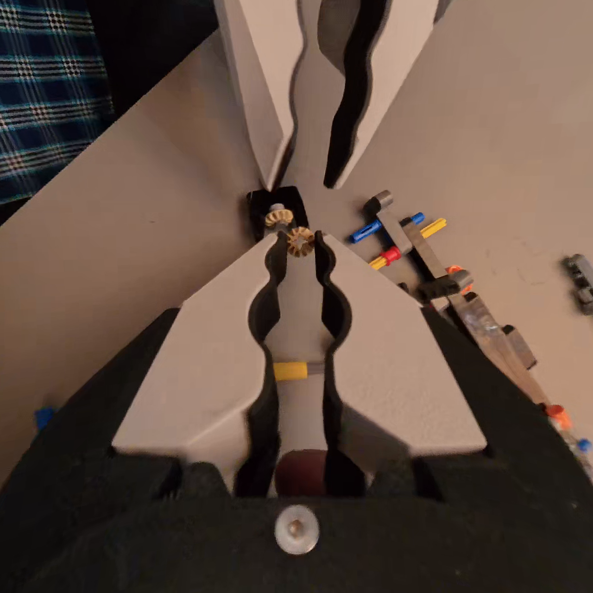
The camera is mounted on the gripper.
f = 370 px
For this photo, is pixel column 446, row 453 or pixel column 238, row 175 closer to the camera?
pixel column 446, row 453

Please tell me whether pixel column 317, row 171 or pixel column 583, row 191 is farther from the camera.
pixel column 583, row 191

Tell me if pixel column 344, row 414 is farther away than pixel column 534, row 242. Yes or no?
no

Range to pixel column 351, row 470? I need it in centimeters.
15.0 cm

I need the actual distance from pixel column 534, row 242 to pixel column 351, row 470, not the on-screen one. I need it in centimeters.
15.7 cm

